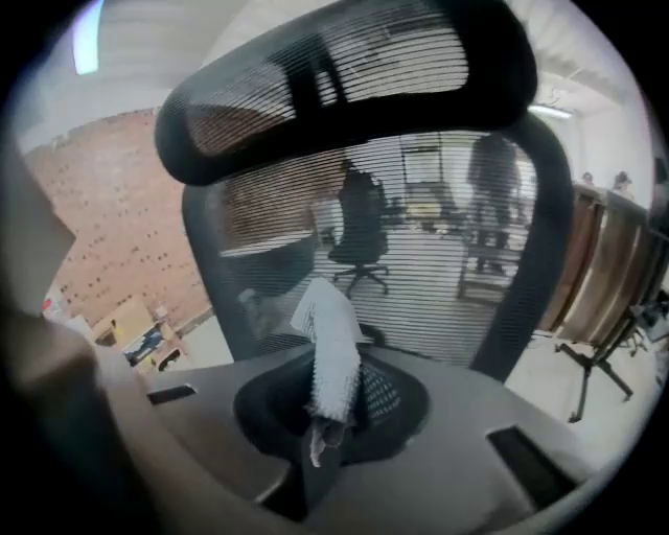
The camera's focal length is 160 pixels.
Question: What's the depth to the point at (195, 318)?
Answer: 131.7 centimeters

